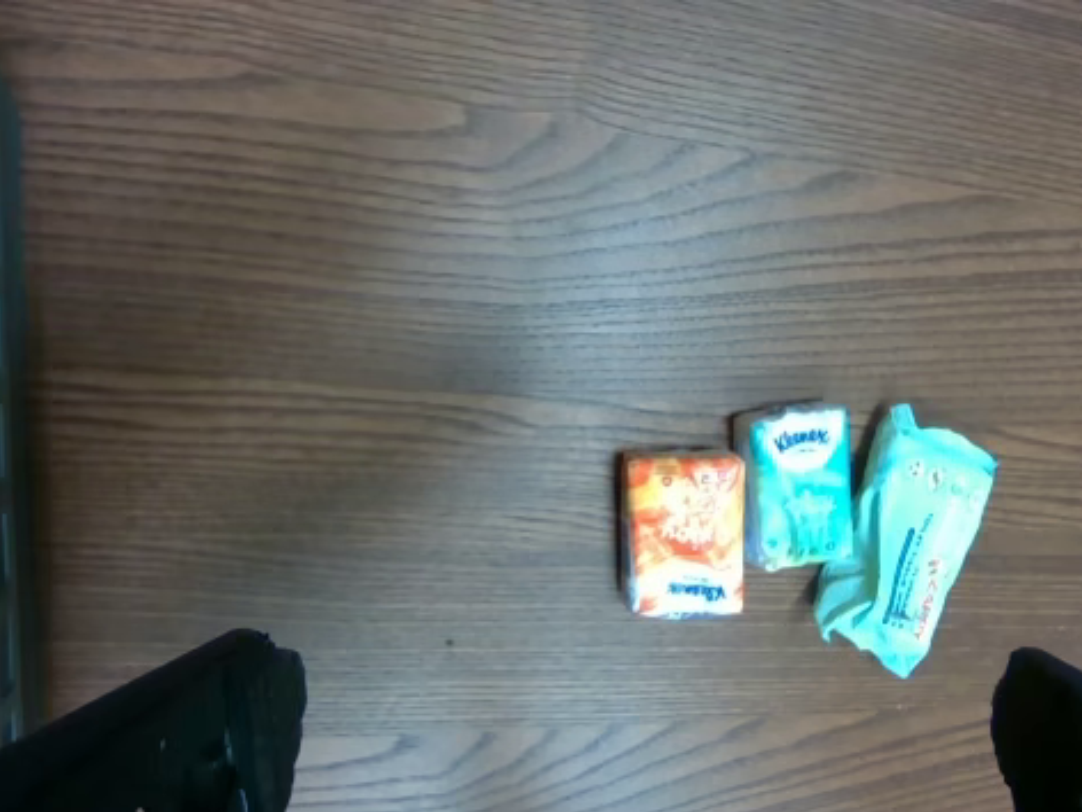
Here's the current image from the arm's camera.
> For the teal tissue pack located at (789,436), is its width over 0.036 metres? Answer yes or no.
Yes
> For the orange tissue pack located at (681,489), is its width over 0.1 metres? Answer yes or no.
No
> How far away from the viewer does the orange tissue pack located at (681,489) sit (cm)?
32.8
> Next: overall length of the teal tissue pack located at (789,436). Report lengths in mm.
74
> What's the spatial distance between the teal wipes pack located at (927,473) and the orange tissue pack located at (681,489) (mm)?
130
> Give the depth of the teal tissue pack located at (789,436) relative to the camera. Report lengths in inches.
13.4
